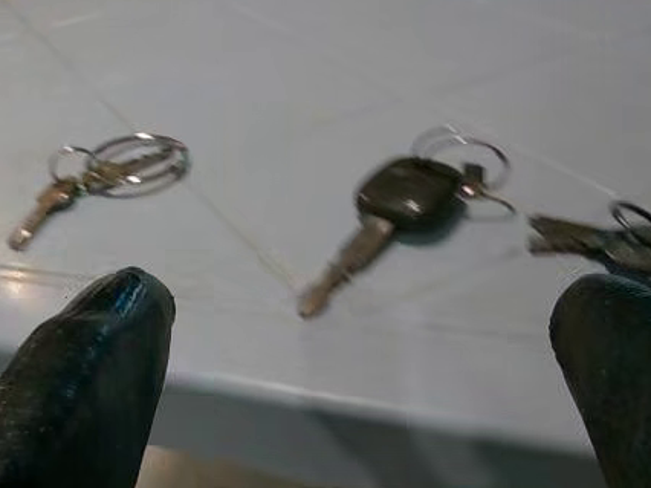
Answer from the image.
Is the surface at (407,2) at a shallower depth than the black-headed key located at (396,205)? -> No
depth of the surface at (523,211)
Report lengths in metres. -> 0.218
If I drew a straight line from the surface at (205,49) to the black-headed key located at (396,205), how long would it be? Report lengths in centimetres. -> 19.9
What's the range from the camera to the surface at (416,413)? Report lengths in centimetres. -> 15.7
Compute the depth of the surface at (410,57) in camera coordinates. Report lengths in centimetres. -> 33.0
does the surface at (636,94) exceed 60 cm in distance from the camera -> No
